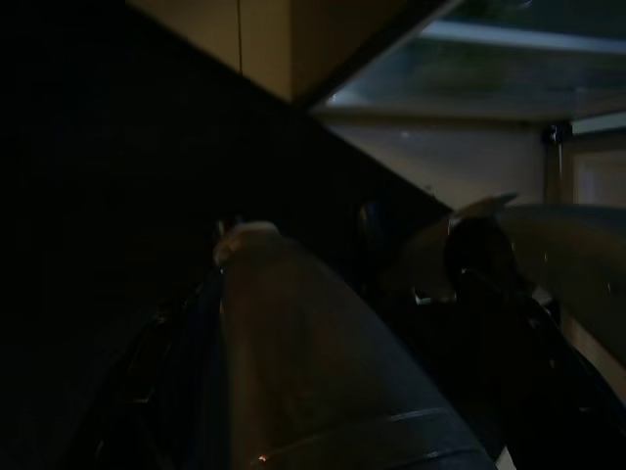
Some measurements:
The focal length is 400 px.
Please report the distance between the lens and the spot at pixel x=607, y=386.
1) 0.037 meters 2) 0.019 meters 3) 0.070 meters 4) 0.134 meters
3
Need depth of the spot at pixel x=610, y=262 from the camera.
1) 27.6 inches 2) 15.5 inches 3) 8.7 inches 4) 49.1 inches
3
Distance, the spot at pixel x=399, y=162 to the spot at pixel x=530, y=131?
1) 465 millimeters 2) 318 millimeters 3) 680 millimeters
2
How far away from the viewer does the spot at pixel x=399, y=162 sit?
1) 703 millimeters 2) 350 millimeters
1
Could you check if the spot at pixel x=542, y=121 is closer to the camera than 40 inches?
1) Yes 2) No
1
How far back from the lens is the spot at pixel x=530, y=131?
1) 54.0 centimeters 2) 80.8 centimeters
2
